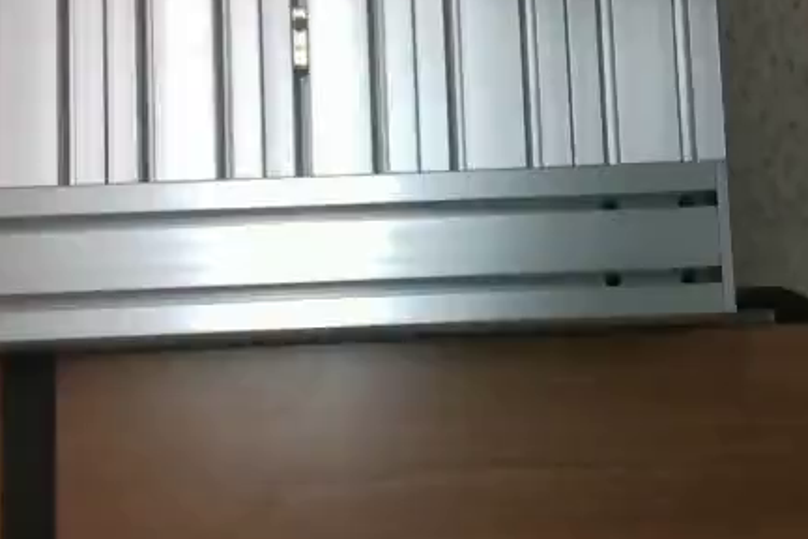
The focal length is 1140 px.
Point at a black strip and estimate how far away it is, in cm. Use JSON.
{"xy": [30, 375], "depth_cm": 49.2}
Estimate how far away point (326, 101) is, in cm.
44.7
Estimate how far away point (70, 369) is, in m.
0.492
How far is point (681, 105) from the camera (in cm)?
44.9
